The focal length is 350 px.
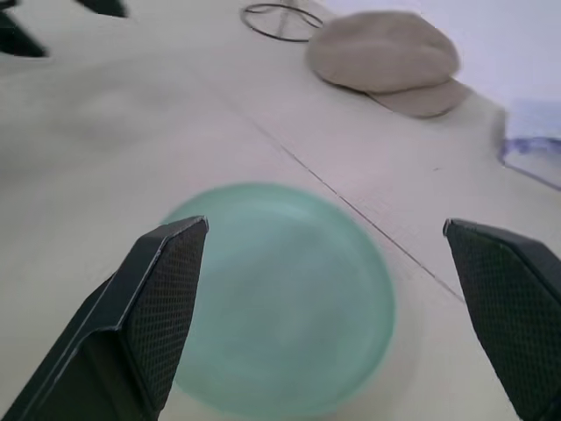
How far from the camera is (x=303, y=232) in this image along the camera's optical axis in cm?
32.2

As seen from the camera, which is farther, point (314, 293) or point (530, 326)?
point (314, 293)

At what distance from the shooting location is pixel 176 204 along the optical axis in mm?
321

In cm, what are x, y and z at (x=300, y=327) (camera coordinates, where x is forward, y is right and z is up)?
(25.9, 1.8, -8.8)

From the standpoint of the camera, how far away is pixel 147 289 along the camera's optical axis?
6.4 cm

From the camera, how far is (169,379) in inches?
2.86

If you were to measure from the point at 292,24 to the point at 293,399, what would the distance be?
25.29 inches

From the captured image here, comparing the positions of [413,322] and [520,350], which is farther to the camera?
[413,322]

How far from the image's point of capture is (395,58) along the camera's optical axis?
0.521 metres

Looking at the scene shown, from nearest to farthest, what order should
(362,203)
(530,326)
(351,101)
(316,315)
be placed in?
(530,326) → (316,315) → (362,203) → (351,101)

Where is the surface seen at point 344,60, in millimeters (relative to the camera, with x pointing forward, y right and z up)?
(525, 103, 228)

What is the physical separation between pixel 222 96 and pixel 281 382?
0.359 m

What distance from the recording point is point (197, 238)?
9.1cm

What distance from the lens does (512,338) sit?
0.236 feet

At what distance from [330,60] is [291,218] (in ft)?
1.037

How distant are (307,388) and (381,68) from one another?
455 mm

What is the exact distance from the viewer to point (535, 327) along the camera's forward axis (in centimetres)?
6.5

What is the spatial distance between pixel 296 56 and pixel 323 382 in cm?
50.2

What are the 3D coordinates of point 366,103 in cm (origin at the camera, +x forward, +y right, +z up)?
(51.2, 13.4, 15.9)

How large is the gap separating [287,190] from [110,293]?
28.1 centimetres

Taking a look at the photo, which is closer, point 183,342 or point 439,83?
point 183,342

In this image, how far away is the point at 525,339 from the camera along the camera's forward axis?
0.068 metres

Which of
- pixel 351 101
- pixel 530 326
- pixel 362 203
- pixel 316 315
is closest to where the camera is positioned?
pixel 530 326
